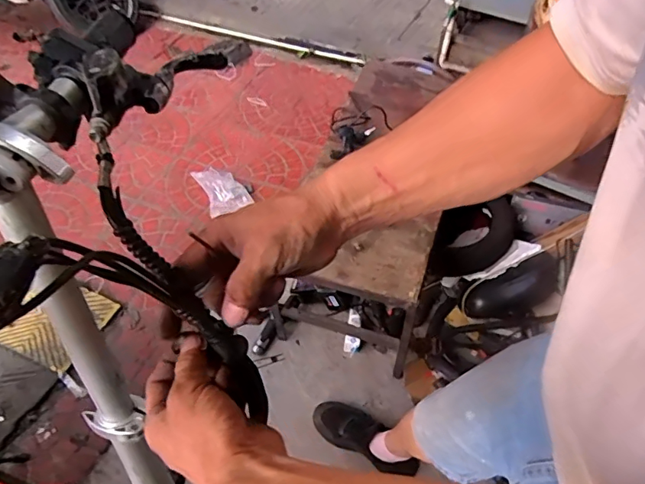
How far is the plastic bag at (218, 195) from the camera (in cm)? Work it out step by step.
Endpoints: (210, 166), (231, 213)
Actual size ≈ 17.3 cm
Size in pixels = √((231 − 210)² + (213 − 166)²) = 51 px
Focal length ≈ 490 px
Depth = focal length × actual size / size in pixels = 490 × 17.3 / 51 = 166.2 cm
